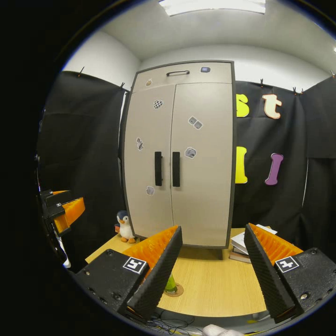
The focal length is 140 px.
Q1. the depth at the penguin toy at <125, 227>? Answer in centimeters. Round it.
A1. 86

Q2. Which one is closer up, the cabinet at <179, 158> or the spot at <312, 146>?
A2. cabinet at <179, 158>

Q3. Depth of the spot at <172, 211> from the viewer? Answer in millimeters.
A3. 578

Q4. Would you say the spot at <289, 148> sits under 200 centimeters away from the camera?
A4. Yes

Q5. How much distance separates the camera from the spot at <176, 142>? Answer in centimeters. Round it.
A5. 54

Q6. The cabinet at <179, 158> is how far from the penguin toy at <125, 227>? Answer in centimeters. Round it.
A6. 68

